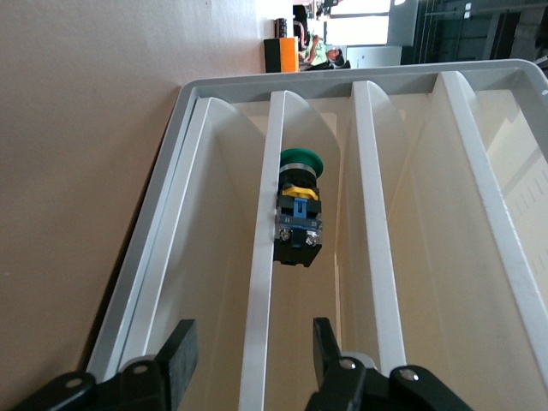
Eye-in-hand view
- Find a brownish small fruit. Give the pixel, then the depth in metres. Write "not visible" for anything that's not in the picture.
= not visible
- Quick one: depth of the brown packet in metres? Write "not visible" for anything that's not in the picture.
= not visible
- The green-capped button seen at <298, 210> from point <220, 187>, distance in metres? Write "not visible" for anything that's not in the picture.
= 0.113
